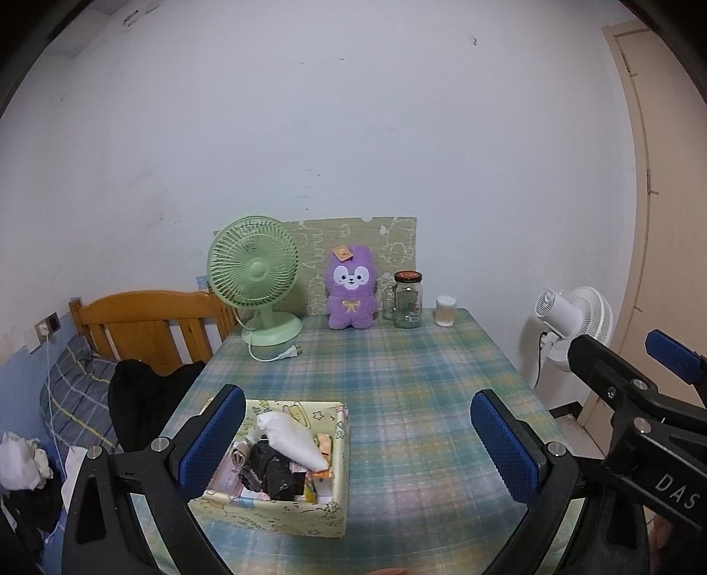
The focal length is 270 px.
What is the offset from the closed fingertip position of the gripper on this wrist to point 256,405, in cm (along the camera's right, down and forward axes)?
(-13.6, 9.5, 20.6)

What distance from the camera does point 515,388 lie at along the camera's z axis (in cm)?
45.9

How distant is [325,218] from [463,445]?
638 millimetres

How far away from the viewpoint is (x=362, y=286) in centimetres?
70.6

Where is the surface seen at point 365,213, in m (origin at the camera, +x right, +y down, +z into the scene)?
(0.026, -0.263, 0.718)

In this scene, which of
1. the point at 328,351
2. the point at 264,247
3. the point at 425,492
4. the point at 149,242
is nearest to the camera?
the point at 425,492

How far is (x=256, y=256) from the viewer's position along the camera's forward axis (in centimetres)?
54.8

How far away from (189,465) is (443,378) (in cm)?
51.6

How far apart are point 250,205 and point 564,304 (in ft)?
3.162

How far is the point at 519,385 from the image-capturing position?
46.4 cm

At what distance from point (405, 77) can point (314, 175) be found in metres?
0.403

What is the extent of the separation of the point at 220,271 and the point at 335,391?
347 mm

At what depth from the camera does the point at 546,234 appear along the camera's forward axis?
0.739m

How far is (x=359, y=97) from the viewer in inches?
22.76

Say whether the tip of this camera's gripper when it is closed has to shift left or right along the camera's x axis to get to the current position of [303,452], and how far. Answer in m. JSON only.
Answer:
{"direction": "left", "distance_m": 0.058}

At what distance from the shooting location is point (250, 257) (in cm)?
54.4

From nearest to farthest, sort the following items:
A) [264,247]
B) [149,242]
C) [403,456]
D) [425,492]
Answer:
[425,492] < [403,456] < [264,247] < [149,242]

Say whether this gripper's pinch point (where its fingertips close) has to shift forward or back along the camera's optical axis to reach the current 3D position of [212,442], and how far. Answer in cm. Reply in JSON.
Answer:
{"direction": "back", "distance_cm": 5.3}

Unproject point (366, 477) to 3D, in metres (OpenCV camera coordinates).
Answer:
(0.014, 0.232, 0.324)

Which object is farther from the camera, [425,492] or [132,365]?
[132,365]

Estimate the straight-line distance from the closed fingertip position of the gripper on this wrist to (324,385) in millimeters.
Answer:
409

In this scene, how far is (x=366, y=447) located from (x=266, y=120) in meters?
0.810

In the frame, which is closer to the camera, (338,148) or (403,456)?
(403,456)

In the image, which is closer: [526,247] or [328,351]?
[328,351]

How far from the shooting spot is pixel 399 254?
2.514 ft

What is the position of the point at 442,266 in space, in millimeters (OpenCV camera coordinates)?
(260, -128, 781)

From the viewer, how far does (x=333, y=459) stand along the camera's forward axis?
25.8cm
